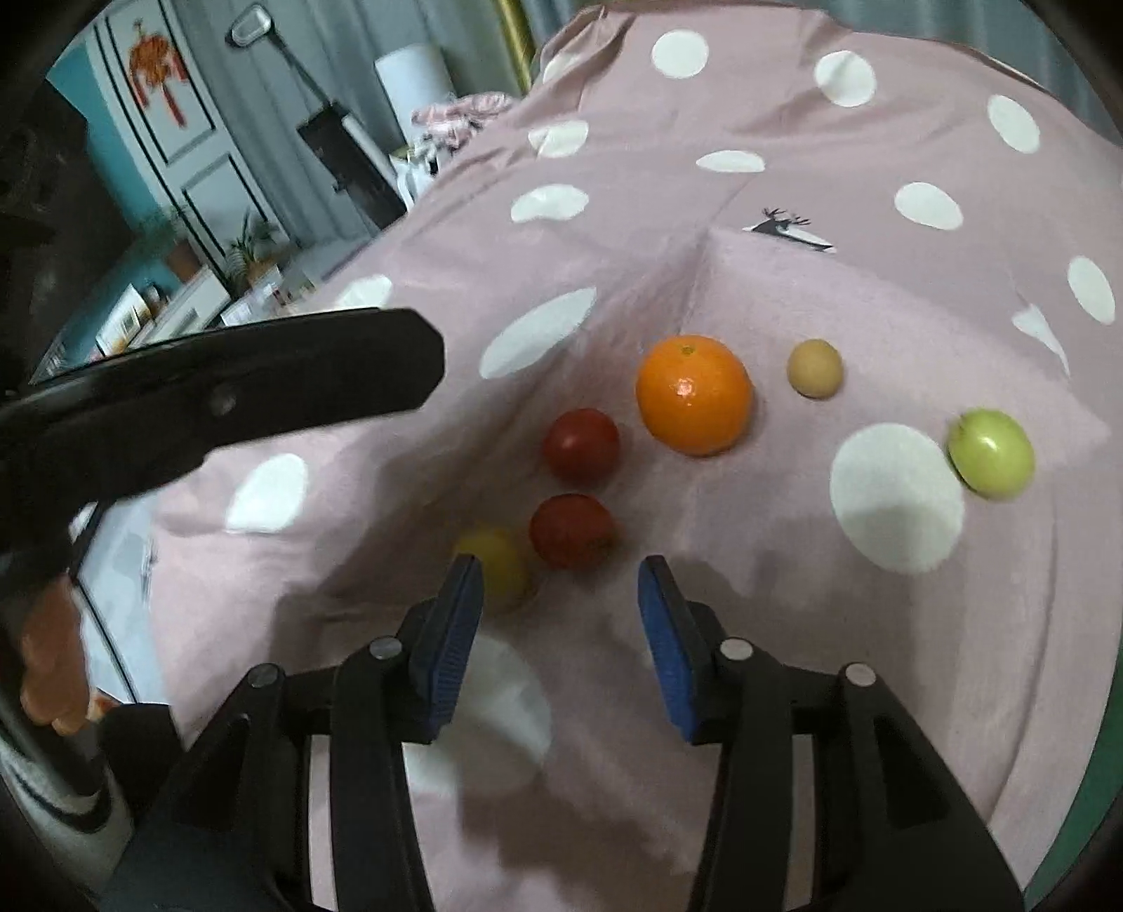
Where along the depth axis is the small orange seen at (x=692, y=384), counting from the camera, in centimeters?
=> 14.5 centimeters
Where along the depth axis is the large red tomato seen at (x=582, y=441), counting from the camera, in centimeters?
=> 16.0 centimeters
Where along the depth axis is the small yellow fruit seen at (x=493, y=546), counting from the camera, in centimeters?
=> 14.7 centimeters
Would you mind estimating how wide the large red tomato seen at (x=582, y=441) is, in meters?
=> 0.030 meters
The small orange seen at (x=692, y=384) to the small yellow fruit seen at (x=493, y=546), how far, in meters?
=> 0.090 meters
